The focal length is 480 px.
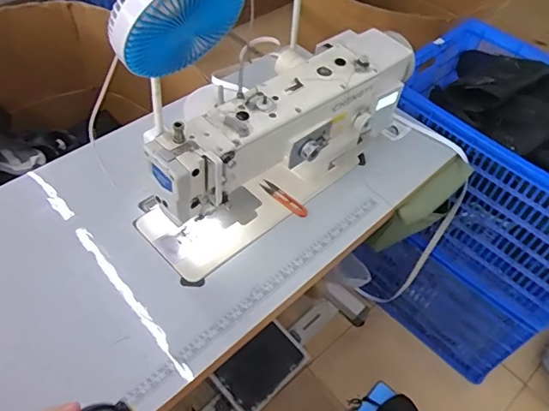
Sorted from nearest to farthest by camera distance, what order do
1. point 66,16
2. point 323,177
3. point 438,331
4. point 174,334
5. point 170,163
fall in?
point 170,163 → point 174,334 → point 323,177 → point 66,16 → point 438,331

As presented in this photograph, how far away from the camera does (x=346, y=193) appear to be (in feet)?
3.222

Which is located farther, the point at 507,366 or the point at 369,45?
the point at 507,366

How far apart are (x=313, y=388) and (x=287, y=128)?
0.955m

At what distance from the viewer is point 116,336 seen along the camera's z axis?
73.7cm

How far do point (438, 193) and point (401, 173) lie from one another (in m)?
0.089

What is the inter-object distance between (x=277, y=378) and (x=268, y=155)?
2.792 feet

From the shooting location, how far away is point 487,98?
3.849 ft

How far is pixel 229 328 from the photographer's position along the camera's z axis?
767 millimetres

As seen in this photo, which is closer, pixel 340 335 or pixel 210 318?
pixel 210 318

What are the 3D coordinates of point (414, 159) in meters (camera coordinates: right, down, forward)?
(0.314, -0.103, 1.068)

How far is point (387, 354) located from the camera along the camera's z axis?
153.5 cm

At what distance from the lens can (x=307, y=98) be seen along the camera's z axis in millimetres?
795

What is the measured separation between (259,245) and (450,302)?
0.794 metres

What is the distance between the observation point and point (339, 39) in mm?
945

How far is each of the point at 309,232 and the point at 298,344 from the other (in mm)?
706

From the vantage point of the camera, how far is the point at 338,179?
3.285 feet

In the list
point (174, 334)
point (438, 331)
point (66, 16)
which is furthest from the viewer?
point (438, 331)

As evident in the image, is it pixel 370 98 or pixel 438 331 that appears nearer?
pixel 370 98

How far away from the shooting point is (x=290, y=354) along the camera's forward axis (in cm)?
144.2

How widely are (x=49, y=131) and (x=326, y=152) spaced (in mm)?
941

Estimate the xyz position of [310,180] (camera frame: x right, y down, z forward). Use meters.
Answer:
(0.073, -0.052, 0.983)

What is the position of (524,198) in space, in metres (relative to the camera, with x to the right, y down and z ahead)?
(0.555, -0.016, 1.060)
